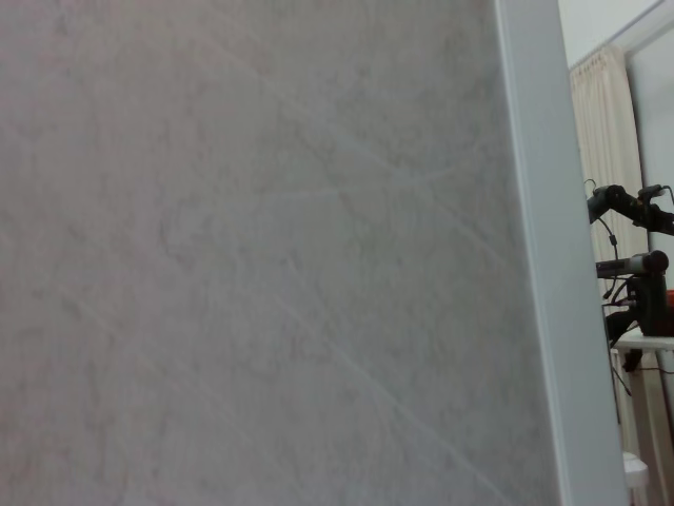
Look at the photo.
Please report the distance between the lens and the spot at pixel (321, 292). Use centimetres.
That's 53.7 centimetres.
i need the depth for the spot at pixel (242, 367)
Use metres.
About 0.522 metres.
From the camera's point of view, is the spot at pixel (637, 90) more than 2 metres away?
yes
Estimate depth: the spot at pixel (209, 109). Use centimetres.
That's 54.1 centimetres.
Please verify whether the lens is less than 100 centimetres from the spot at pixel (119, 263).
yes
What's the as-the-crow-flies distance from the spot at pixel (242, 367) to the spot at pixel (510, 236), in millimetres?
Estimated: 257 millimetres.
